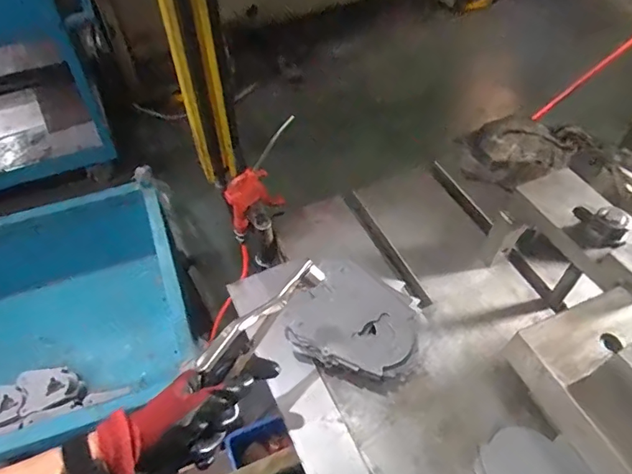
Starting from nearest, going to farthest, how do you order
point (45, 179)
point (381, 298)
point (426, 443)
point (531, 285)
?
point (426, 443)
point (381, 298)
point (531, 285)
point (45, 179)

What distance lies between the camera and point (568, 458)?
532mm

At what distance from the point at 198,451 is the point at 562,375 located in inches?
13.27

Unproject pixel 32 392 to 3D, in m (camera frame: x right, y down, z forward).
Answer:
(-0.812, 0.445, 1.305)

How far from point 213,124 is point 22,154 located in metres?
1.82

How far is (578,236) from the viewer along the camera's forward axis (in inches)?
21.82

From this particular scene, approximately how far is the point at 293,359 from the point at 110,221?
3.881 ft

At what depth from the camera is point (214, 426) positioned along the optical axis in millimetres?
436

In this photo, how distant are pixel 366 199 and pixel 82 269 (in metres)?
1.24

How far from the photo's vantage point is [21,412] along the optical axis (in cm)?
127.9

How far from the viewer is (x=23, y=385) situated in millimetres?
1303

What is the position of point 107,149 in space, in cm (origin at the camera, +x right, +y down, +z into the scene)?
(-90.3, -37.9, 200.0)

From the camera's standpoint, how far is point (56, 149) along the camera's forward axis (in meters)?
2.08

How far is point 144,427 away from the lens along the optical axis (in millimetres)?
419

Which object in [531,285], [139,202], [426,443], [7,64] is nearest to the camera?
[426,443]

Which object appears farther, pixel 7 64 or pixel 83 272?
pixel 7 64

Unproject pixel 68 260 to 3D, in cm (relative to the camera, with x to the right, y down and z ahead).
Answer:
(-86.4, 8.1, 159.8)

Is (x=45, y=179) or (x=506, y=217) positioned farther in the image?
(x=45, y=179)

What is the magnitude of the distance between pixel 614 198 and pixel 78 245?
1515mm

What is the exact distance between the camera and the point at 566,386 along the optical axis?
443 mm

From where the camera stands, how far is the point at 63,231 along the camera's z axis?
1514mm

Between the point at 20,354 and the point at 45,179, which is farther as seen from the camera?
the point at 45,179

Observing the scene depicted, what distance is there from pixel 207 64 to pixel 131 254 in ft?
4.07
